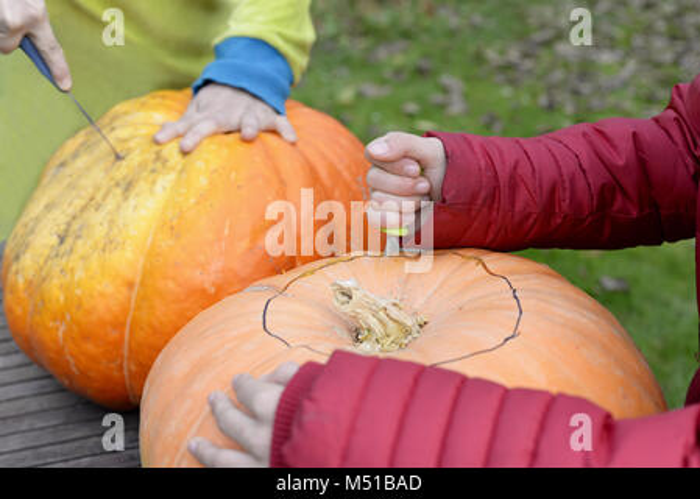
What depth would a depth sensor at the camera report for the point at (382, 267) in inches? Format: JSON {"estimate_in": 35.5}
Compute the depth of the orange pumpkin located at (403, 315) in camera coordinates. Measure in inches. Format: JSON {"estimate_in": 32.8}
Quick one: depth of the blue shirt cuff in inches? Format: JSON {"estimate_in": 42.0}
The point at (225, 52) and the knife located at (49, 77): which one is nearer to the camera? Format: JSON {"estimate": "knife located at (49, 77)"}
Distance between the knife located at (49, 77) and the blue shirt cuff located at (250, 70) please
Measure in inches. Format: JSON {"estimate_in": 7.8}
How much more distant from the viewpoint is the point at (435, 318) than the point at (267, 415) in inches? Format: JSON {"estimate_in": 4.8}
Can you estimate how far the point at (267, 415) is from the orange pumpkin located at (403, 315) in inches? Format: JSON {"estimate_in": 5.9}
